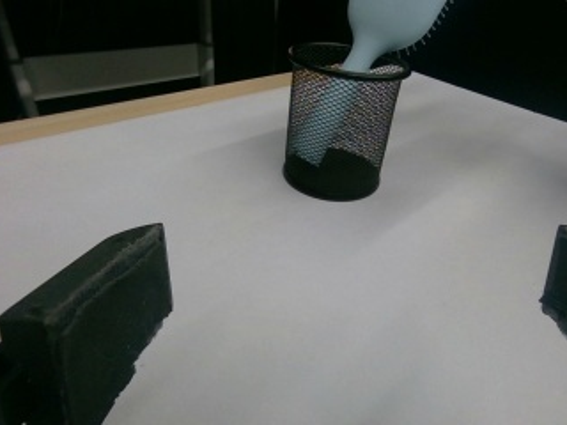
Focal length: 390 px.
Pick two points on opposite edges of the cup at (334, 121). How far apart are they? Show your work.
True size: about 7.6 cm
Edge pixels: (290, 119), (390, 124)
Size in pixels = sqrt((390 - 290)^2 + (124 - 119)^2) = 100 px
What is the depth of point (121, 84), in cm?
161.1
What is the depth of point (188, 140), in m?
0.354
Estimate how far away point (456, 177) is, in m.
0.364
